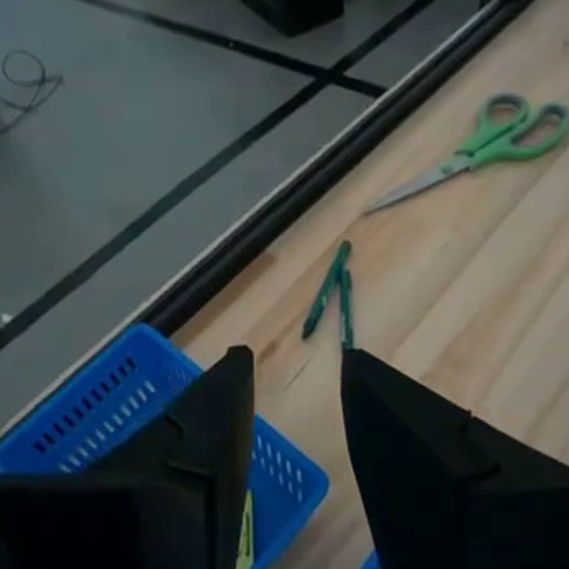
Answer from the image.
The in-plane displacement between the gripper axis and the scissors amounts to 18cm to the right and 2cm up.
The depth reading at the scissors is 43cm.
